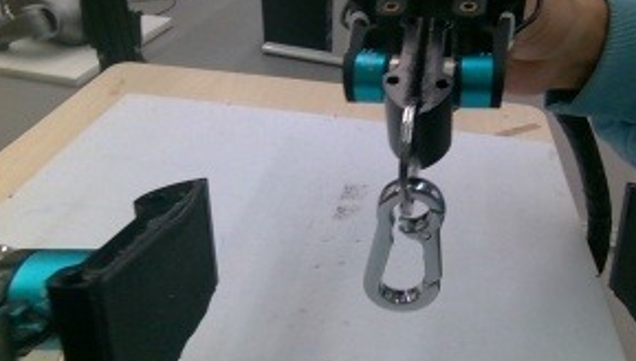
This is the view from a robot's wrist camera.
(1) Does the camera see pixel (542,296) at a greater distance than pixel (498,152)? Yes or no?
Solution: No.
(2) Judging from the image, how far is pixel (166,18) from pixel (507,152)?
Solution: Pixel (507,152) lies at a distance from pixel (166,18) of about 224.3 centimetres.
(3) Which one is more in the foreground, pixel (342,326) or pixel (280,188)?
Solution: The nearer to the camera, of pixel (342,326) and pixel (280,188), is pixel (342,326).
(4) Of pixel (166,18) and pixel (507,152), which sits deeper in the scene?
Solution: As for pixel (166,18) and pixel (507,152), the farther away is pixel (166,18).
(5) Please compute the straight-line distance between pixel (542,296) and pixel (280,188).
Solution: A string stretched from pixel (542,296) to pixel (280,188) would measure 24.6 centimetres.
(6) For this image, determine the depth of pixel (161,82).
Solution: The distance from the camera to pixel (161,82) is 65.0 centimetres.
(7) Distance from pixel (161,82) to pixel (498,152)?
Solution: The distance of pixel (498,152) from pixel (161,82) is about 43.7 centimetres.
